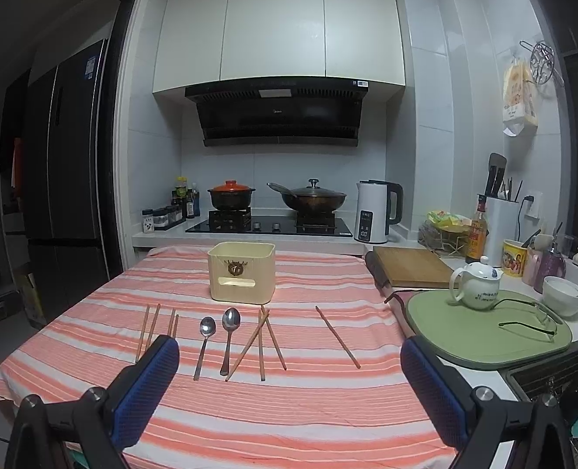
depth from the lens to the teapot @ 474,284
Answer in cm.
45.5 cm.
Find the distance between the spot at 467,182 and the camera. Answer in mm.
911 mm.
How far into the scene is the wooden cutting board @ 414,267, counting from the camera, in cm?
71.1 cm.
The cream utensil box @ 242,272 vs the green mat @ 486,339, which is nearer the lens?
The green mat.
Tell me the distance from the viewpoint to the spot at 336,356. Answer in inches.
18.1 in.
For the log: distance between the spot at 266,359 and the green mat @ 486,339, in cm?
41.2 cm.
